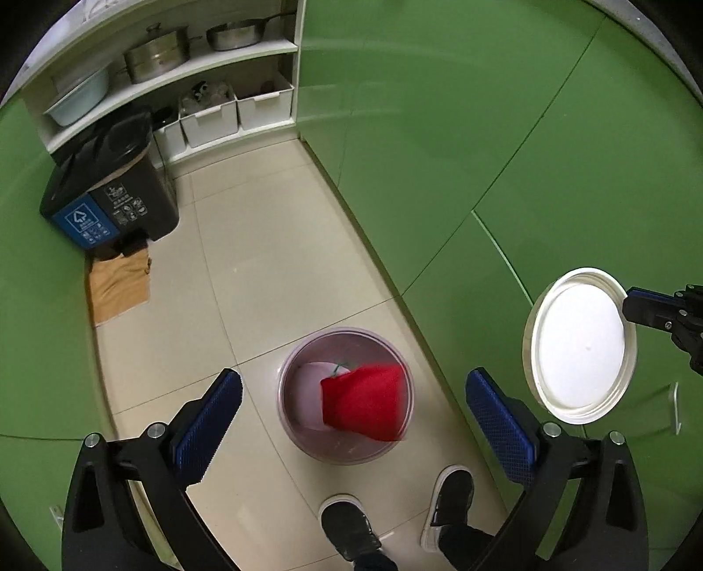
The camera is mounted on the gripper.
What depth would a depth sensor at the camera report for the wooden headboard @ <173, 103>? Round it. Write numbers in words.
not in view
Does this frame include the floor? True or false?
true
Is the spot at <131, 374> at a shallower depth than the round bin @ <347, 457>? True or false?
false
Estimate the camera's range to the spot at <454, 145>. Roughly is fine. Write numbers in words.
three hundred thirty-three millimetres
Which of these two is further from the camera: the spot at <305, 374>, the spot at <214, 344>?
the spot at <214, 344>
